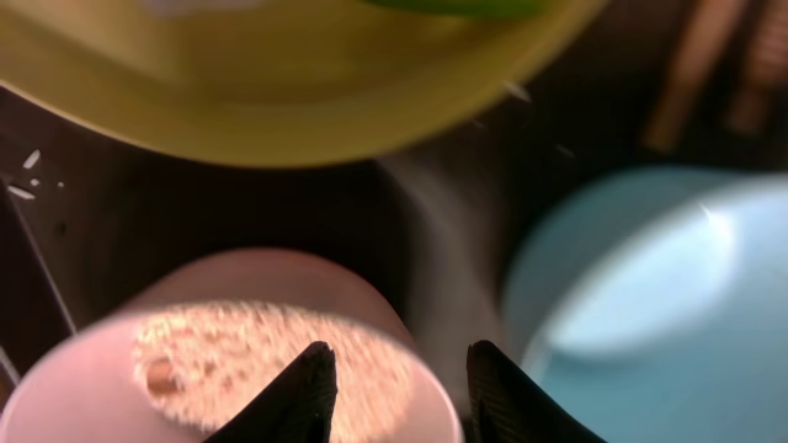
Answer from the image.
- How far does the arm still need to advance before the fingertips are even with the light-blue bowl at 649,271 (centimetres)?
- Roughly 5.8cm.
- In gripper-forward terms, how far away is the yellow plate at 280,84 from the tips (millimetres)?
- Roughly 44mm.
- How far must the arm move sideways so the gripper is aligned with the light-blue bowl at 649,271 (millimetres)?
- Right 98mm.
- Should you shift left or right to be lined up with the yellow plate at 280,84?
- Left.
